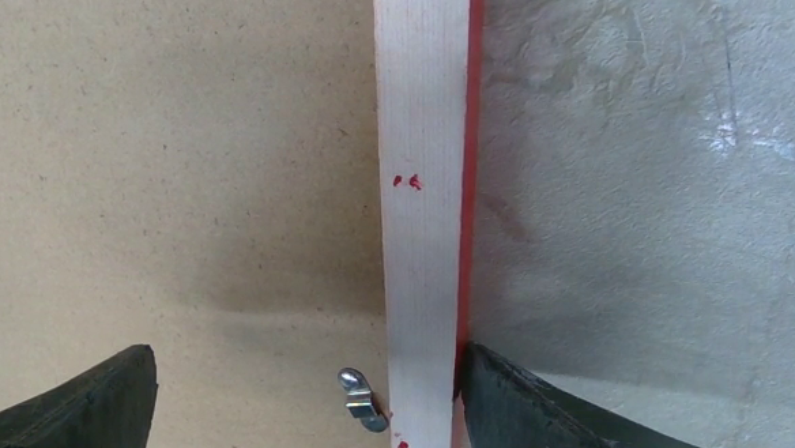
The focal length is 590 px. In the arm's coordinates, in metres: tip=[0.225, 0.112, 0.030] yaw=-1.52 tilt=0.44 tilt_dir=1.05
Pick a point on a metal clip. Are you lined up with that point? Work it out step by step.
Metal clip: pixel (364, 410)
Going straight down, the gripper lands at: (328, 320)
Gap right in the picture ≈ 0.011 m
Gap up in the picture ≈ -0.031 m
Picture right, in the arm's axes = (cos(yaw), sin(yaw)) = (cos(-1.52), sin(-1.52)) = (0.051, -0.999)
Picture up, in the arm's axes = (-sin(yaw), cos(yaw)) = (0.999, 0.051)
Move = gap right * picture right + gap up * picture up = 0.011 * (0.051, -0.999) + (-0.031) * (0.999, 0.051) = (-0.030, -0.013) m
Target = tip + move = (0.225, 0.112) + (-0.030, -0.013) = (0.195, 0.099) m
Length of the move = sqrt((-0.030)^2 + (-0.013)^2) = 0.033 m
Lined up (within 0.02 m)? 0.033 >= 0.02, so no
